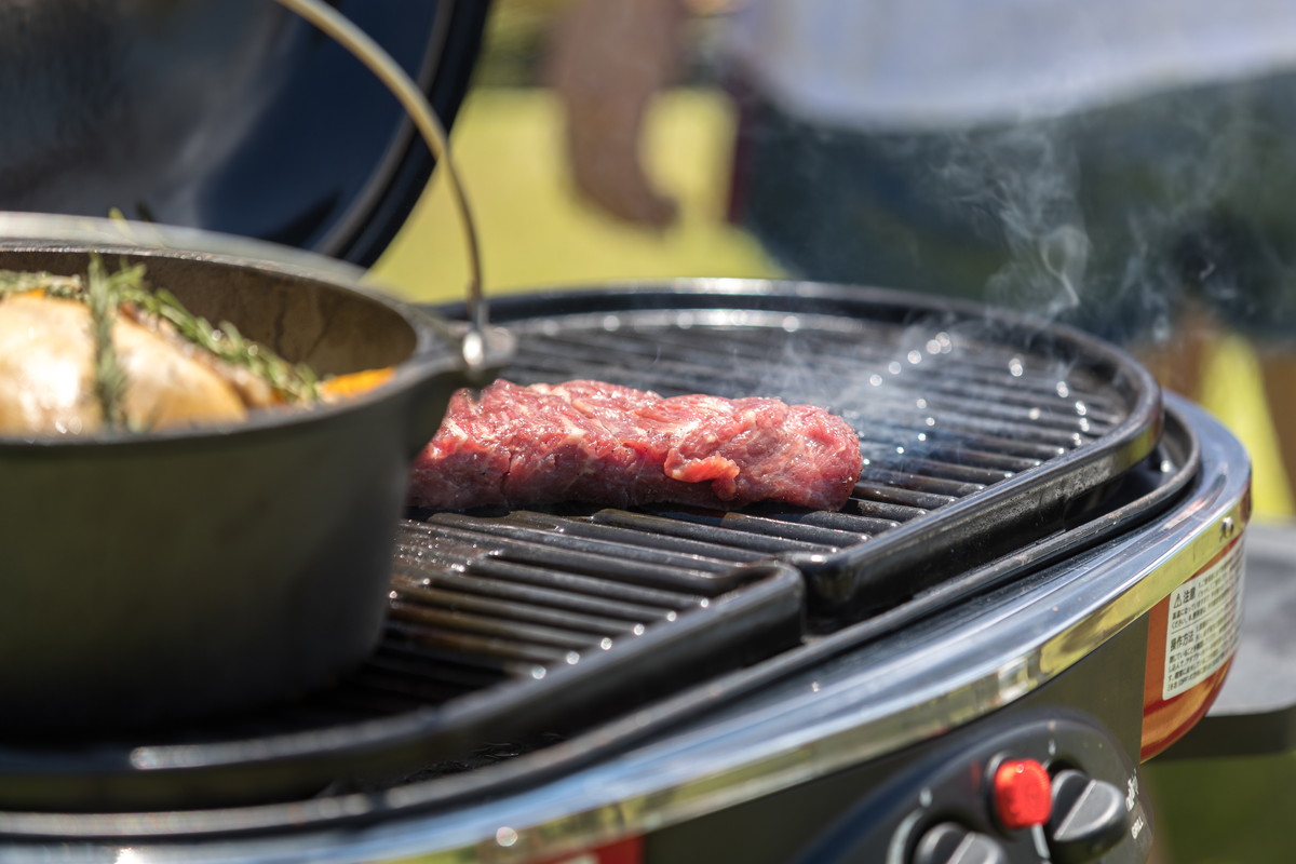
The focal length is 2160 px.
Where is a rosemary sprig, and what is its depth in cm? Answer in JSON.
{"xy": [228, 343], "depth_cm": 80.8}
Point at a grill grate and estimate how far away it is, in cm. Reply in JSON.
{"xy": [905, 402], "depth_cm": 110.4}
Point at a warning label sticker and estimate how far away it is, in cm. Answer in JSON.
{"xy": [1203, 623], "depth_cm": 96.0}
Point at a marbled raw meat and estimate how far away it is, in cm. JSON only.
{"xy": [631, 450], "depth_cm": 96.3}
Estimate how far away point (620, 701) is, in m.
0.79
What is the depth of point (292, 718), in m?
0.76
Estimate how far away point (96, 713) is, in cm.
72.9
